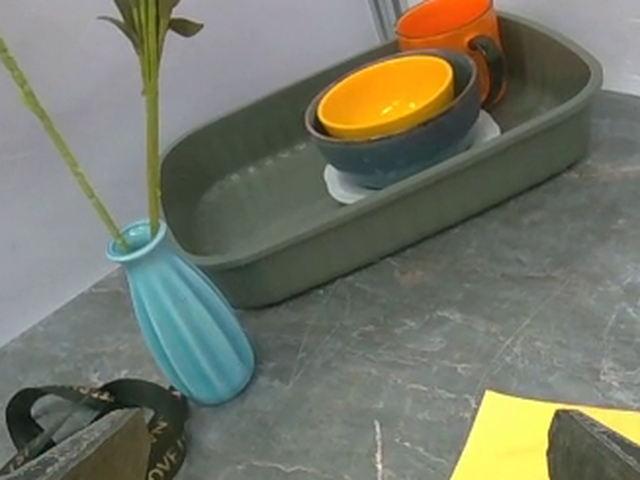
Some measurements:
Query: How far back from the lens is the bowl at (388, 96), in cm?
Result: 61.3 cm
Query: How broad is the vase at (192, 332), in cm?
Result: 5.4 cm
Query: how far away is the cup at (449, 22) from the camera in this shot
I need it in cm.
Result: 66.7 cm
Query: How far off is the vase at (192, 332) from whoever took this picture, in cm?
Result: 46.7 cm
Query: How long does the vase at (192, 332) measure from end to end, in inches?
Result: 5.0 in
